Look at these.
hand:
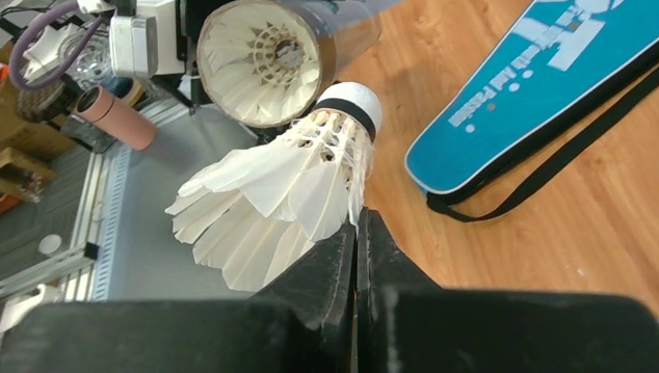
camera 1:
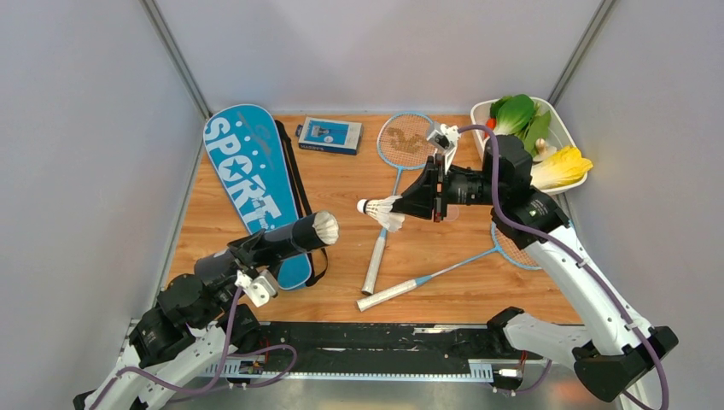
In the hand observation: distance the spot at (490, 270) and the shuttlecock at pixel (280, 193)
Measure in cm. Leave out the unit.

39.9

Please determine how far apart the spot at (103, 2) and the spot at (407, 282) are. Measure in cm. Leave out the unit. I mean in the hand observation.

33.0

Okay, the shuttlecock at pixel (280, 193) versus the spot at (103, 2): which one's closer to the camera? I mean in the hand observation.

shuttlecock at pixel (280, 193)

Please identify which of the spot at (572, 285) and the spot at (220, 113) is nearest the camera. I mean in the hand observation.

spot at (572, 285)

